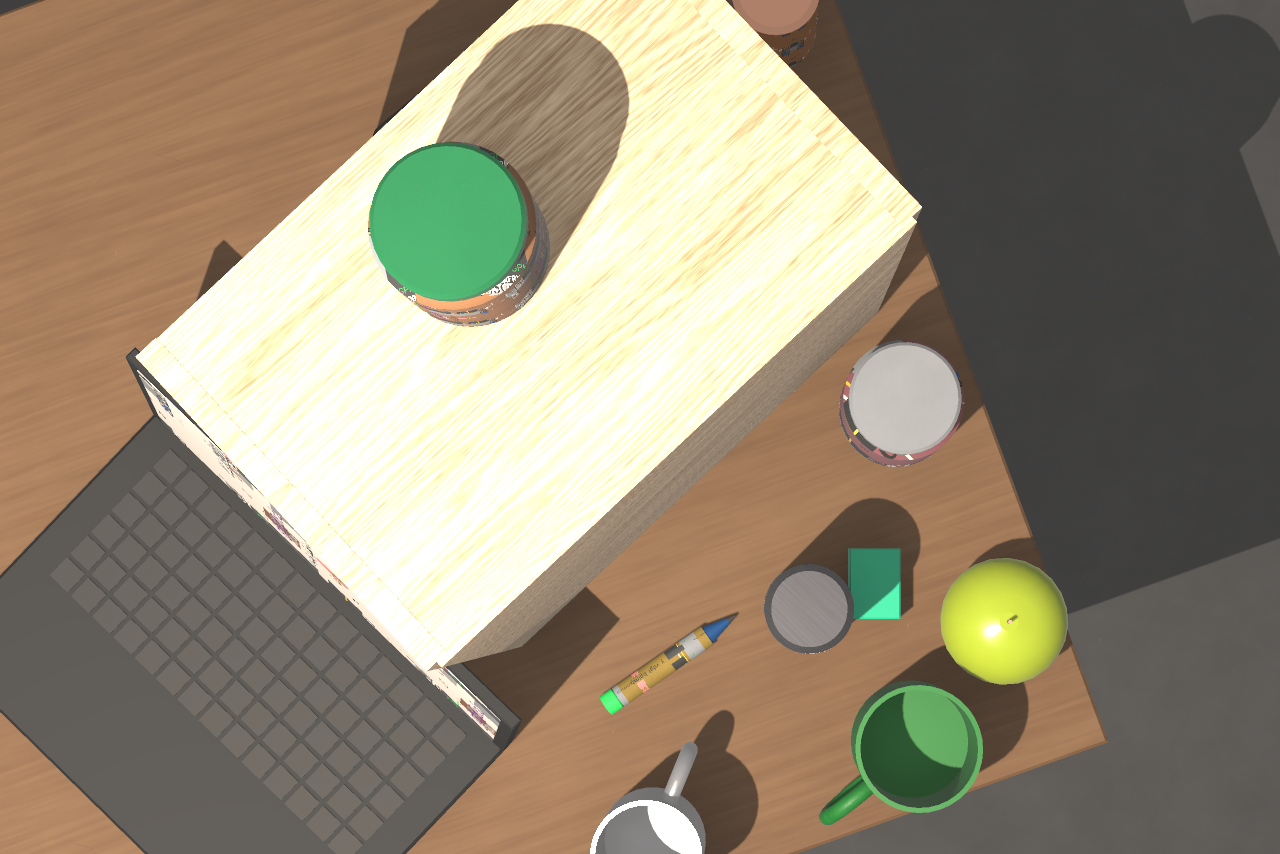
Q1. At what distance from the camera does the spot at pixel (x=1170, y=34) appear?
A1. Around 2.63 m

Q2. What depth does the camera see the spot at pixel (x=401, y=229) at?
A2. Around 1.31 m

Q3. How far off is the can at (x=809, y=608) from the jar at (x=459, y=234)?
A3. Around 0.51 m

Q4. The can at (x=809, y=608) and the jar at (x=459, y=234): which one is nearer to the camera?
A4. The jar

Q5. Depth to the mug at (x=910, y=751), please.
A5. Around 1.87 m

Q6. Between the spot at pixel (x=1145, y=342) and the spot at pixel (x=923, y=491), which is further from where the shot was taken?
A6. The spot at pixel (x=1145, y=342)

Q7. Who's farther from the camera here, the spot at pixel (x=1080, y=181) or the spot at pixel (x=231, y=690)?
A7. The spot at pixel (x=1080, y=181)

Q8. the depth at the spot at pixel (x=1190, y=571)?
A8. Around 2.61 m

